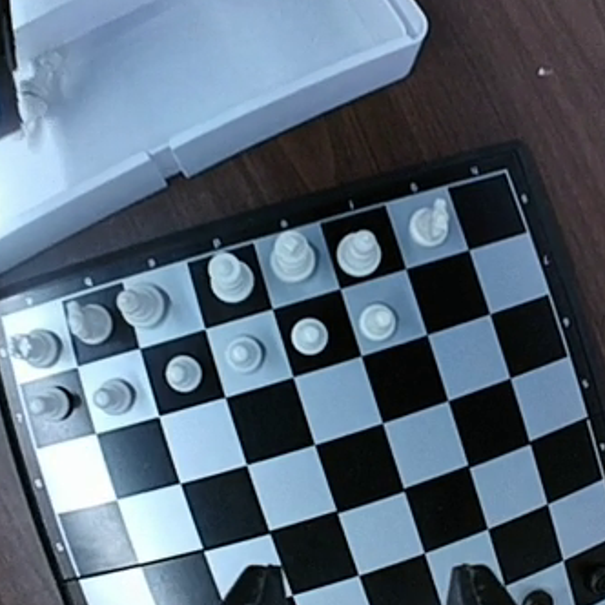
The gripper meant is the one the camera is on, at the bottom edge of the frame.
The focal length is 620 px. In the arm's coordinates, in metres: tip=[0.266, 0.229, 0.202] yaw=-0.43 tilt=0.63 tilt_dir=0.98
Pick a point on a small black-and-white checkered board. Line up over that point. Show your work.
Small black-and-white checkered board: at (348, 436)
Going straight down, the gripper lands at: (321, 472)
Offset right in the image ≈ 0.012 m
Offset up in the image ≈ 0.017 m
Image right, in the arm's axes = (cos(yaw), sin(yaw)) = (cos(-0.43), sin(-0.43)) = (0.909, -0.417)
Image up, in the arm's axes = (-sin(yaw), cos(yaw)) = (0.417, 0.909)
Move = offset right × image right + offset up × image up = 0.012 × (0.909, -0.417) + 0.017 × (0.417, 0.909) = (0.018, 0.010) m
New position = tip + move = (0.266, 0.229) + (0.018, 0.010) = (0.284, 0.239) m
Distance to move = √(0.018² + 0.010²) = 0.021 m
Already lined up (within 0.02 m)? 0.021 ≥ 0.02, so no
